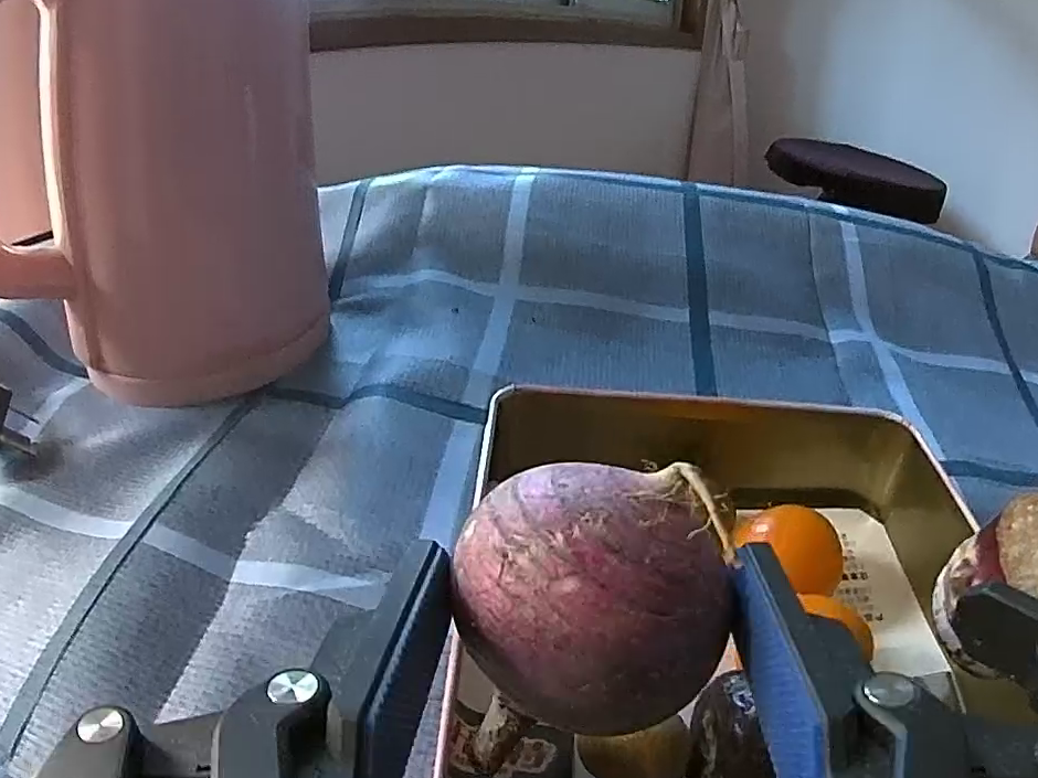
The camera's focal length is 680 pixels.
Question: If you spun the picture half a turn, which of the brownish fruit at x=634, y=752 or the round purple turnip would sit higher in the frame? Return JSON.
Answer: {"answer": "the brownish fruit"}

Question: Numbering the items starting from the image's right edge, which gets number 1, the pink kettle or the brownish fruit at x=634, y=752? Return JSON.
Answer: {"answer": "the brownish fruit"}

Question: In a Ken Burns effect going from the pink kettle to the dark passion fruit at x=732, y=745, does the view drift right or left? Return JSON.
Answer: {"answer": "right"}

Question: Sorting items by how far they are from the camera, closest first, does the round purple turnip come after the pink kettle? Return JSON.
Answer: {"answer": "no"}

Question: Is it correct to say that the pink kettle sits farther from the camera than the dark passion fruit at x=732, y=745? Return JSON.
Answer: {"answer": "yes"}

